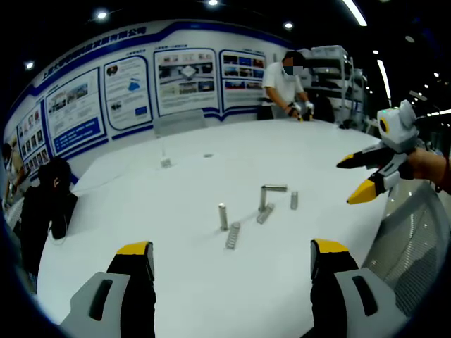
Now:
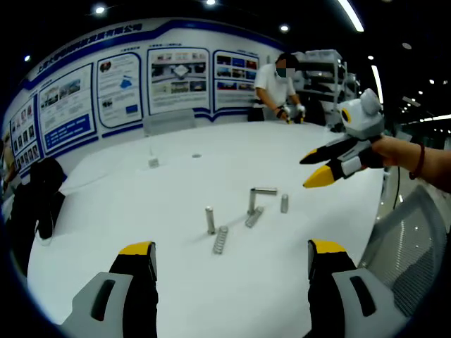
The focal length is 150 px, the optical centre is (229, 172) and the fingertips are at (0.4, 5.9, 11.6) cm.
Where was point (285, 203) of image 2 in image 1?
[295, 200]
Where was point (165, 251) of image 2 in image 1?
[176, 249]
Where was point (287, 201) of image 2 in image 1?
[296, 197]
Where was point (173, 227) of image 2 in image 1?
[185, 225]
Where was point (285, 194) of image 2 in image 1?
[294, 191]
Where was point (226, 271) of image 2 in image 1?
[238, 266]
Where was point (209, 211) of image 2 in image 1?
[222, 208]
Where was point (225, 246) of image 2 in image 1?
[237, 242]
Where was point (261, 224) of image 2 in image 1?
[272, 220]
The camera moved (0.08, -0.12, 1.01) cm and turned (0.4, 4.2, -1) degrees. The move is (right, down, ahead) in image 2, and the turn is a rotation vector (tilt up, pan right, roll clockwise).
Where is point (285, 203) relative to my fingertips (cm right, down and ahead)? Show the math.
In image 1: (295, 200)
Lens distortion: small
With the camera's turn undone = (295, 200) rotated by (-0.4, -4.2, 1) degrees = (282, 201)
Shift in x = 282 − 285 = -3 px, too small to triangulate
Depth ≈ 30.6 cm
Right of the camera ≈ 12.3 cm
Down from the camera ≈ 6.8 cm
From the fingertips = (right, down, depth) − fingertips = (12.3, 6.8, 30.6) − (0.4, 5.9, 11.6) = (11.9, 0.9, 19.0) cm
Between the fingers? no
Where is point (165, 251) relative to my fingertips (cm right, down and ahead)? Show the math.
In image 1: (176, 249)
Lens distortion: too large to triangulate
Depth ≈ 20.9 cm
Right of the camera ≈ -10.6 cm
Down from the camera ≈ 13.3 cm
From the fingertips = (right, down, depth) − fingertips = (-10.6, 13.3, 20.9) − (0.4, 5.9, 11.6) = (-11.0, 7.4, 9.3) cm
Between the fingers? no
